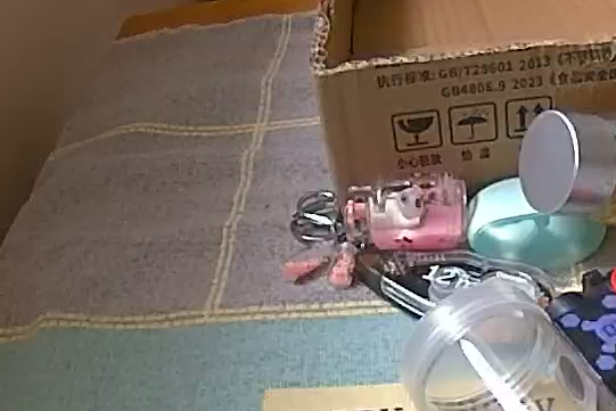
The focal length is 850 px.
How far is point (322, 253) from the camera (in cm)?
37.3
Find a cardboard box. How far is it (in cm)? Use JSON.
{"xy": [469, 16], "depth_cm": 51.0}
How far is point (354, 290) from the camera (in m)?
0.356
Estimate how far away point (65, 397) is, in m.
0.323
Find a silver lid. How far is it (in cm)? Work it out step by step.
Location: (571, 159)
Edges: (566, 213), (574, 112)
Size in the image = √((574 - 566)² + (213 - 112)²) = 101 px
True size ≈ 3.7 cm
Distance = focal length · true size / size in the image = 850 · 3.7 / 101 = 31.1 cm
